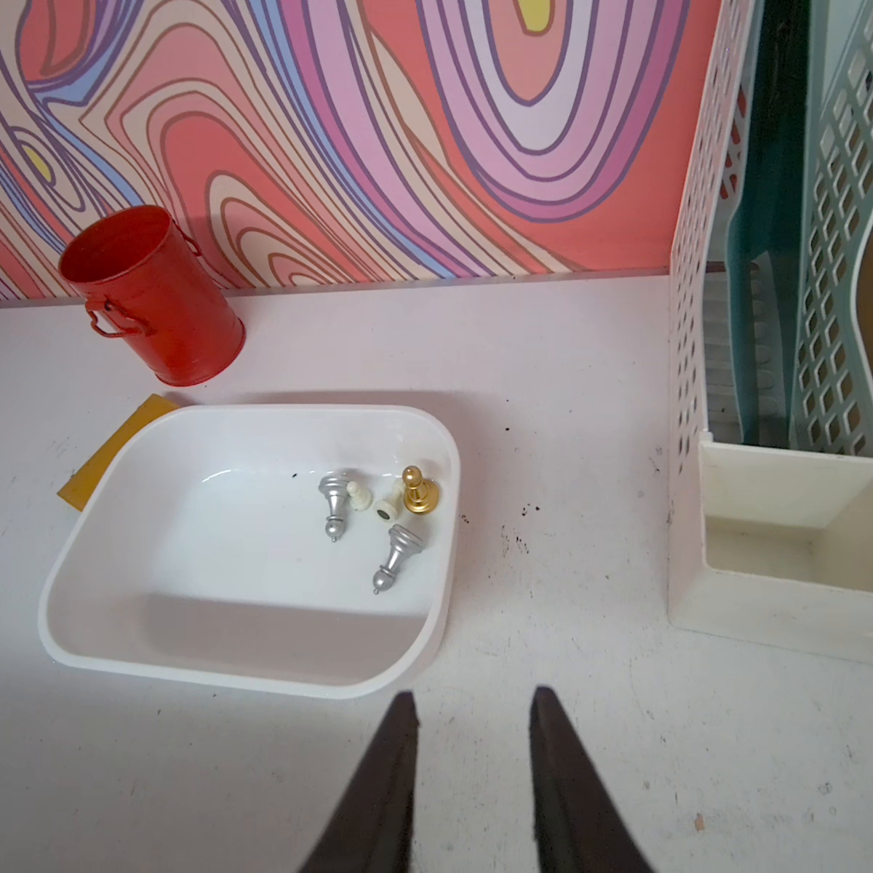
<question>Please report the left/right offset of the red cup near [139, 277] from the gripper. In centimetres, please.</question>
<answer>26.9 cm to the left</answer>
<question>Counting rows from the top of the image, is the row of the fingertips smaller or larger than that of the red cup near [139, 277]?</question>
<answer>larger</answer>
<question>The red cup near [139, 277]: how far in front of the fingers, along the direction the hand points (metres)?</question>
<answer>about 0.333 m</answer>
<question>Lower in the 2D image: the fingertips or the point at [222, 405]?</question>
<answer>the fingertips</answer>
